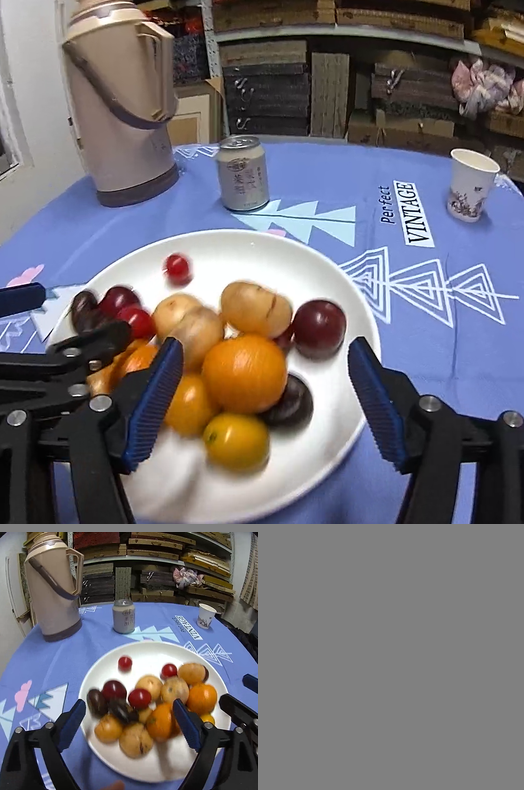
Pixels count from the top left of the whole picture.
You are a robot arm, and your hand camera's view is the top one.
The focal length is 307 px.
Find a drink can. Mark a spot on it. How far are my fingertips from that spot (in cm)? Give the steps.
Where the fingertips would meet: pixel (267, 350), depth ~ 12.9 cm
Drink can: pixel (243, 173), depth ~ 36.9 cm
Forward = object depth - fingertip depth = 36.9 - 12.9 = 24.0 cm
Right of the fingertips ~ -2.7 cm
Down from the fingertips ~ -15.1 cm
Straight-line distance = sqrt(forward**2 + right**2 + down**2) = sqrt(24.0**2 + (-2.7)**2 + (-15.1)**2) = 28.5 cm
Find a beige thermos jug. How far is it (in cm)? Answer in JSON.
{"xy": [125, 102], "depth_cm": 37.2}
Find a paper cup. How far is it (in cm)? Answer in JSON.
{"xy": [470, 183], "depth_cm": 31.7}
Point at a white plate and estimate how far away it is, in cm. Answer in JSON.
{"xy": [335, 287], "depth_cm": 24.5}
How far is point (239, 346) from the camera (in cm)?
15.8
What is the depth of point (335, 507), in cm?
13.8
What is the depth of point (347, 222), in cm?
36.8
